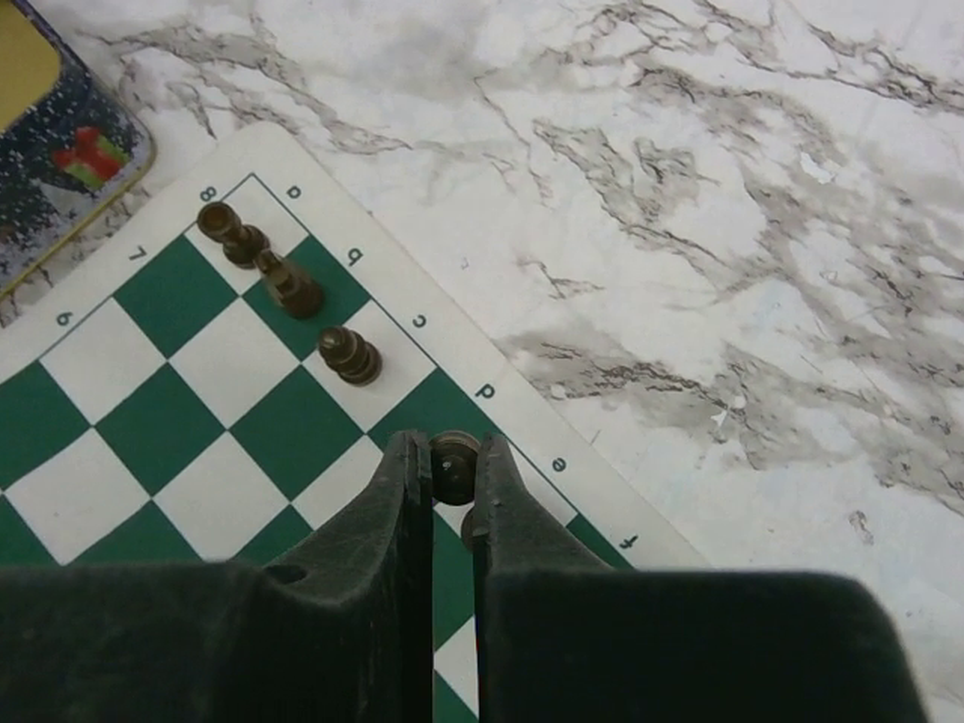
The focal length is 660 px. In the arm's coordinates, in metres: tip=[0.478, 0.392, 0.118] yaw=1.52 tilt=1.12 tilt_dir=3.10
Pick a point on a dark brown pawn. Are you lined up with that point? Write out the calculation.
Dark brown pawn: pixel (294, 292)
Spot straight below the gripper: (477, 479)
Error right in the picture ≈ -0.062 m
Error up in the picture ≈ 0.063 m
Picture right, in the arm's axes = (cos(yaw), sin(yaw)) = (cos(1.52), sin(1.52)) = (0.051, 0.999)
Picture up, in the arm's axes = (-sin(yaw), cos(yaw)) = (-0.999, 0.051)
Move = error right × picture right + error up × picture up = -0.062 × (0.051, 0.999) + 0.063 × (-0.999, 0.051) = (-0.066, -0.059) m
Target = tip + move = (0.478, 0.392) + (-0.066, -0.059) = (0.412, 0.333) m
Distance to move = √((-0.066)² + (-0.059)²) = 0.089 m
Lined up (within 0.02 m)? 0.089 ≥ 0.02, so no
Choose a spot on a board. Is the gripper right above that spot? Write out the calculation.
Board: pixel (148, 433)
Spot straight below the gripper: (477, 479)
Error right in the picture ≈ -0.124 m
Error up in the picture ≈ 0.019 m
Picture right, in the arm's axes = (cos(yaw), sin(yaw)) = (cos(1.52), sin(1.52)) = (0.051, 0.999)
Picture up, in the arm's axes = (-sin(yaw), cos(yaw)) = (-0.999, 0.051)
Move = error right × picture right + error up × picture up = -0.124 × (0.051, 0.999) + 0.019 × (-0.999, 0.051) = (-0.025, -0.123) m
Target = tip + move = (0.478, 0.392) + (-0.025, -0.123) = (0.453, 0.269) m
Distance to move = √((-0.025)² + (-0.123)²) = 0.126 m
Lined up (within 0.02 m)? 0.126 ≥ 0.02, so no
